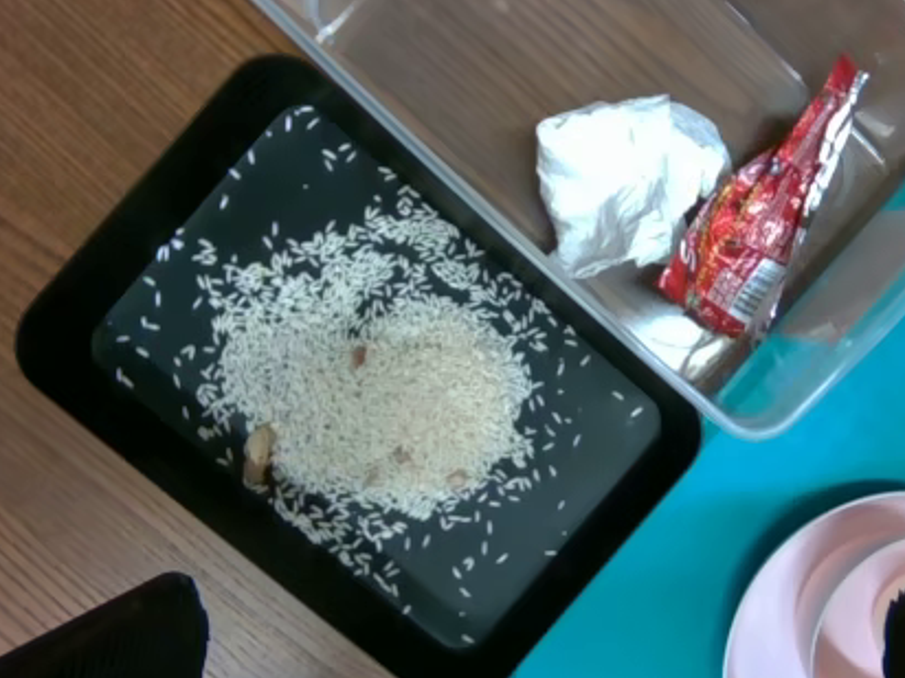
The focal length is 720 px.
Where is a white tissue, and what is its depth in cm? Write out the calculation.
Location: (631, 154)
Opposite edges: (544, 199), (727, 161)
Size in the image = √((727 - 544)² + (199 - 161)²) = 187 px
Actual size ≈ 8.4 cm
Distance = focal length · actual size / size in the image = 720 · 8.4 / 187 = 32.3 cm
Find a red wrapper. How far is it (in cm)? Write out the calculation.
Location: (725, 273)
Opposite edges: (703, 322), (849, 60)
Size in the image = √((849 - 703)² + (322 - 60)²) = 300 px
Actual size ≈ 13.4 cm
Distance = focal length · actual size / size in the image = 720 · 13.4 / 300 = 32.2 cm
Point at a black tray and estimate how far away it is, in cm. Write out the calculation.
Location: (451, 646)
Opposite edges: (133, 191), (585, 581)
Size in the image = √((585 - 133)² + (581 - 191)²) = 597 px
Actual size ≈ 27.7 cm
Distance = focal length · actual size / size in the image = 720 · 27.7 / 597 = 33.4 cm
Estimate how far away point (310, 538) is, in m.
0.359
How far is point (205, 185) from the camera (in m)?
0.343
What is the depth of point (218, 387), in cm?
35.2
